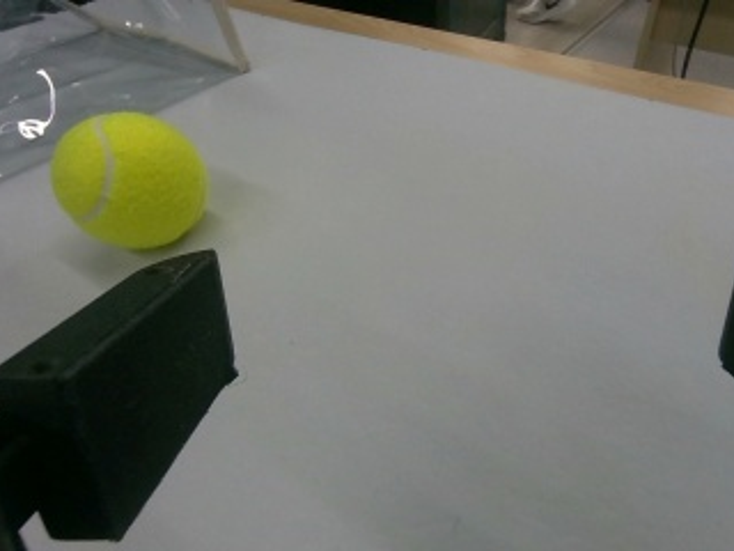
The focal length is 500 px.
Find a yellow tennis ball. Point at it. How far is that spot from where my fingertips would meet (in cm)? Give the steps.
Where the fingertips would meet: pixel (479, 304), depth ≈ 11.2 cm
Yellow tennis ball: pixel (127, 166), depth ≈ 22.3 cm
Ahead = object depth - fingertip depth = 22.3 - 11.2 = 11.1 cm
Right of the fingertips ≈ -15.0 cm
Down from the fingertips ≈ -5.6 cm
Total distance = √(ahead² + right² + down²) = √(11.1² + (-15.0)² + (-5.6)²) = 19.5 cm
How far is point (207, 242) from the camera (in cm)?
26.5
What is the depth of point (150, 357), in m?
0.07
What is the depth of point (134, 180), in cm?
22.4
